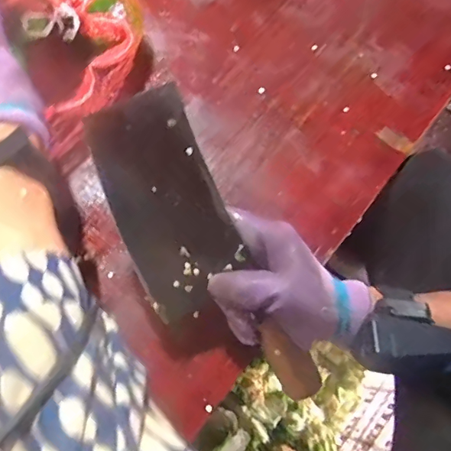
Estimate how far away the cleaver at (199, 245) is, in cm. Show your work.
Edge pixels: (140, 92), (295, 400)
Actual size ≈ 24.5 cm
Apparent size = √((295 - 140)² + (400 - 92)²) = 345 px
Focal length ≈ 460 px
Depth = focal length × actual size / apparent size = 460 × 24.5 / 345 = 32.7 cm
